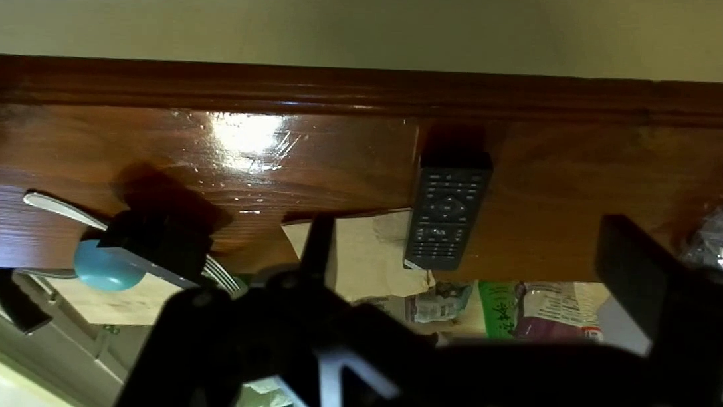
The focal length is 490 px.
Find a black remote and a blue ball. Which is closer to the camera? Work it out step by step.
Black remote: at (453, 175), depth ≈ 36.3 cm
Blue ball: at (105, 271), depth ≈ 45.2 cm
Compare the depths: 36.3 < 45.2
Answer: black remote
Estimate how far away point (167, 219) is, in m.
0.434
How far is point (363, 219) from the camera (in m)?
0.448
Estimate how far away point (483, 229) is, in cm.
47.0
